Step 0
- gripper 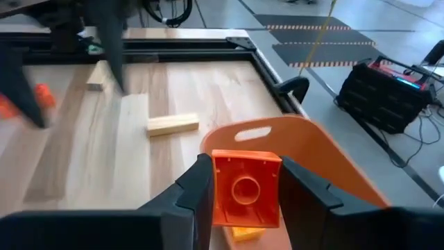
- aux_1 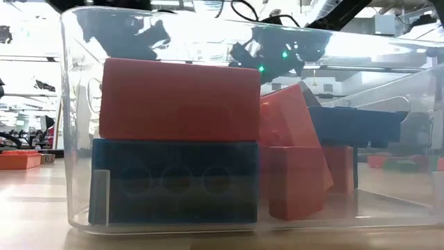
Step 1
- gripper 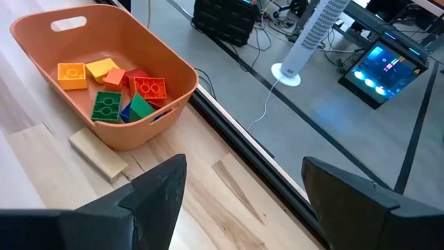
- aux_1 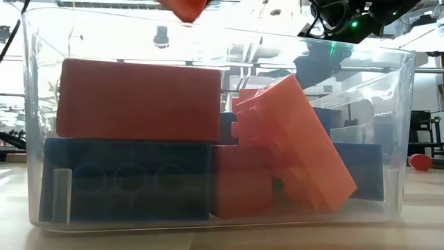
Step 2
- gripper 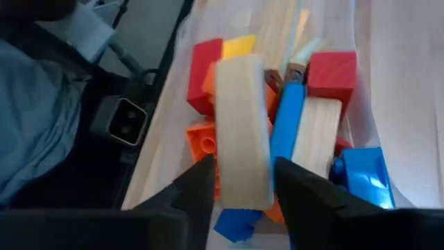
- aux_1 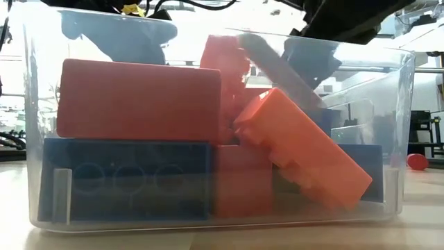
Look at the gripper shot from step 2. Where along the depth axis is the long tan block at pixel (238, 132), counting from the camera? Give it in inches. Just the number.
4.3
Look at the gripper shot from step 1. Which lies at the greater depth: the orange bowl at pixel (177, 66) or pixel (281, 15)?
pixel (281, 15)
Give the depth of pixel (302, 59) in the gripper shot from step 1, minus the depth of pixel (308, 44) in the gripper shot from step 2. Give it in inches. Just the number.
68.1
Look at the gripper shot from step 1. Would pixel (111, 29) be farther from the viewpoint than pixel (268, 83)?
no
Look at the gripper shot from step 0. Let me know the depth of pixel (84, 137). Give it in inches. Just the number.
12.3
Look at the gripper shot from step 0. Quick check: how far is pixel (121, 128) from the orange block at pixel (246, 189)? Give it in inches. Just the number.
11.2
